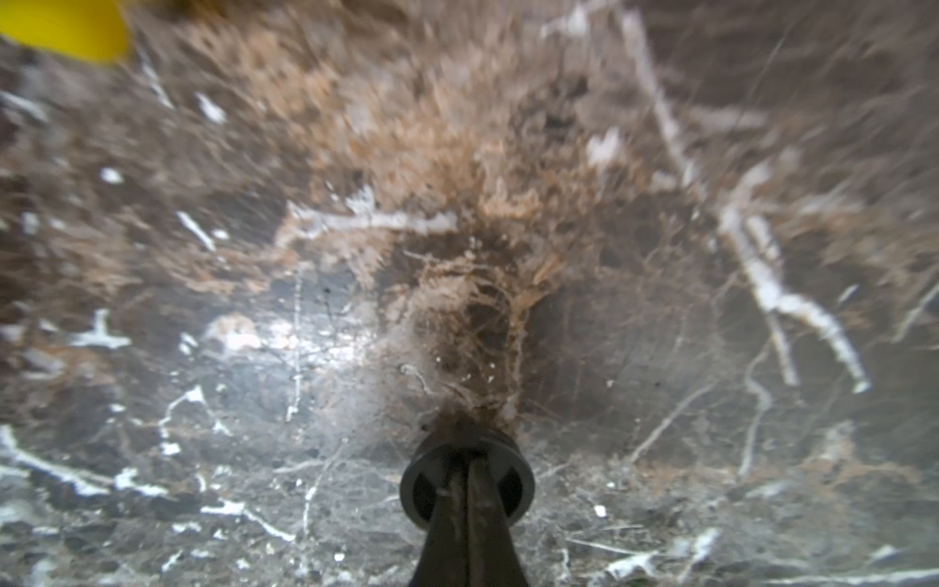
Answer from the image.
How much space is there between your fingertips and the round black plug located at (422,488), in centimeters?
1.4 centimeters
